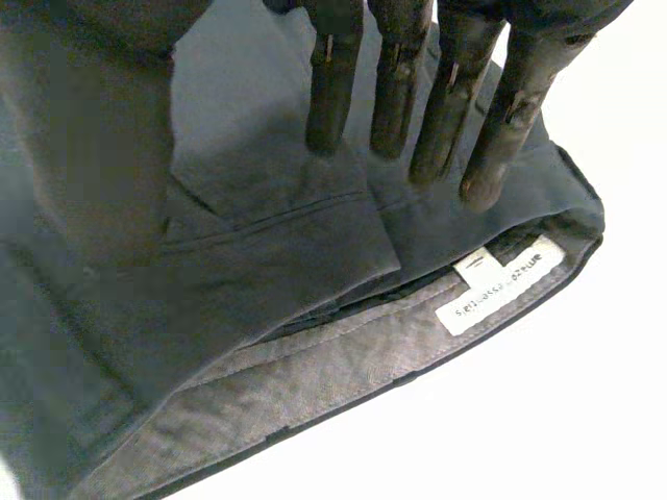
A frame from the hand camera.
**Question:** How far is point column 512, row 364 from me, looking through this camera?
**Answer:** 26.4 centimeters

**Question:** camera to point column 549, row 359 distance pls
**Answer:** 28.2 centimeters

**Question:** what is distance between point column 549, row 359 and point column 231, row 60
**Answer:** 29.3 centimeters

